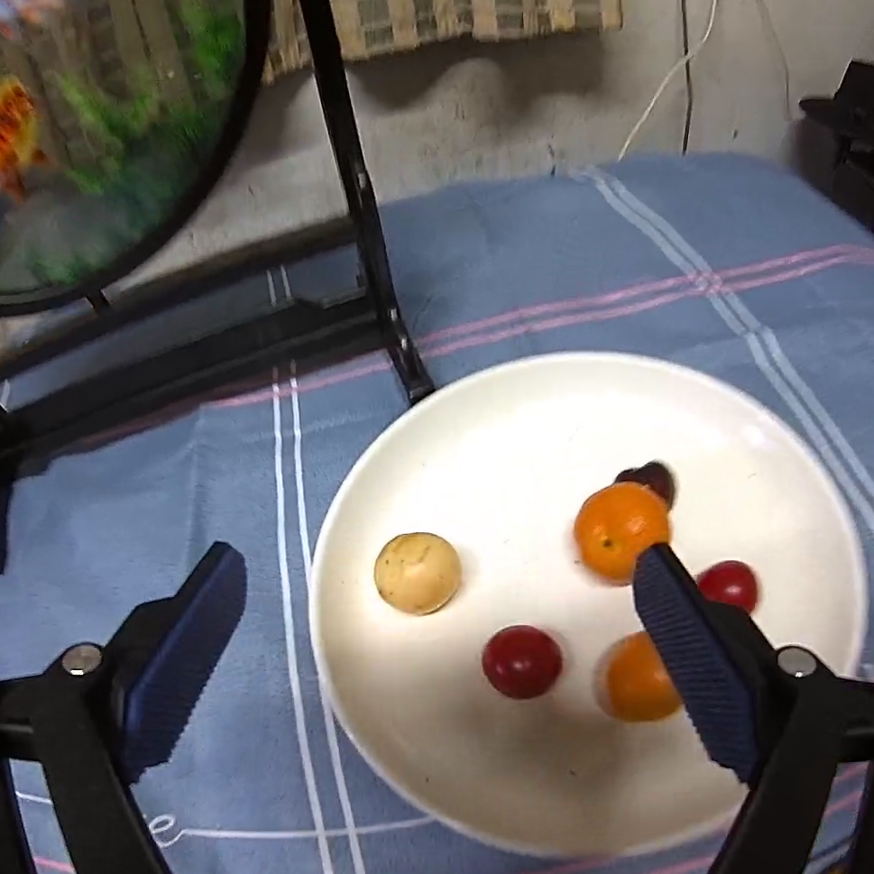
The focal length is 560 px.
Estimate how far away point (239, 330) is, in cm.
33.8
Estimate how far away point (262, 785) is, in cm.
19.7
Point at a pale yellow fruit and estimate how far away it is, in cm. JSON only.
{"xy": [418, 574], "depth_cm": 23.1}
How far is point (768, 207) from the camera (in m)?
0.42
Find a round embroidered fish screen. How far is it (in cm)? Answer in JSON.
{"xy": [23, 59], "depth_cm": 18.1}
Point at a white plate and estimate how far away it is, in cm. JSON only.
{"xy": [438, 763], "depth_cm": 18.6}
